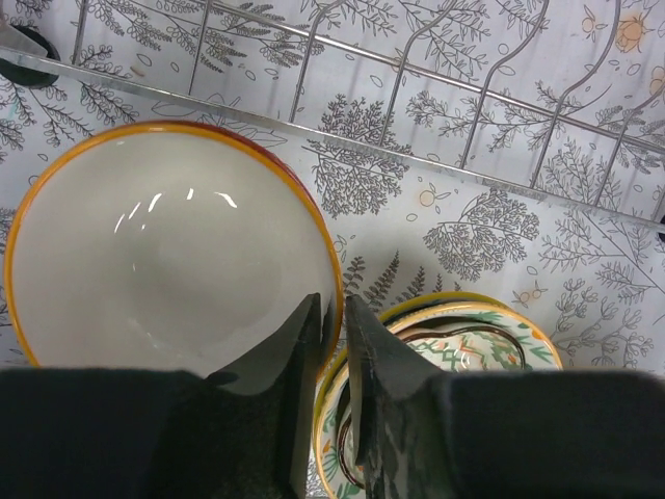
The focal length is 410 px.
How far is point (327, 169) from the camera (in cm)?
21.2
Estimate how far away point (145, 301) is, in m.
0.160
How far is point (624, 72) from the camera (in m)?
0.240
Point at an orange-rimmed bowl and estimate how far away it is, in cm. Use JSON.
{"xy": [167, 243], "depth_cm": 15.7}
